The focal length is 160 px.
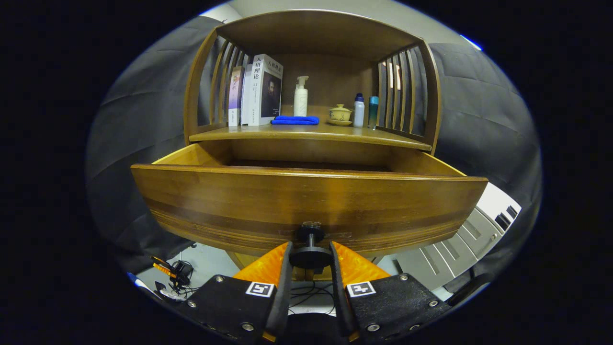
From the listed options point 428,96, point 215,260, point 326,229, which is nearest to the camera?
point 326,229

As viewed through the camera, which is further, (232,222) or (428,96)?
(428,96)

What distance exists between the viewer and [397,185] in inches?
4.84

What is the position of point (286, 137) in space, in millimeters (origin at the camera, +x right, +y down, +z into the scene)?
(-41, -80, 256)

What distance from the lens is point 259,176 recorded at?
11.7cm

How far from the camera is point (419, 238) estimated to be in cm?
15.6

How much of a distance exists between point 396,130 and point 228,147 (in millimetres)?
498

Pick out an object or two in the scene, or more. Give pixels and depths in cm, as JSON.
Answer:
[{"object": "white pump bottle", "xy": [300, 97], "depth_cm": 42.6}, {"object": "folded blue cloth", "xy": [295, 120], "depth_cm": 41.6}, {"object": "small yellow lidded teacup", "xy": [340, 114], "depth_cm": 43.5}]

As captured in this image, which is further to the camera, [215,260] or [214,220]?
[215,260]

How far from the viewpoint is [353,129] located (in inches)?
15.15

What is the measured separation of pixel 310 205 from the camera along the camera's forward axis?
12.8cm

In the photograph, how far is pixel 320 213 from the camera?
132 millimetres

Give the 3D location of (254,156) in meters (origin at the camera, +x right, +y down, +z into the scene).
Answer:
(-0.163, -0.074, 0.435)

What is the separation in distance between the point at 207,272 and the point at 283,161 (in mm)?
914

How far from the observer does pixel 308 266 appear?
105 mm

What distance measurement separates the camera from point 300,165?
43.2cm

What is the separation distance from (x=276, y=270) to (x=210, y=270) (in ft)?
3.235

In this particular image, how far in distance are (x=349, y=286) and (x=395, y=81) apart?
22.75 inches
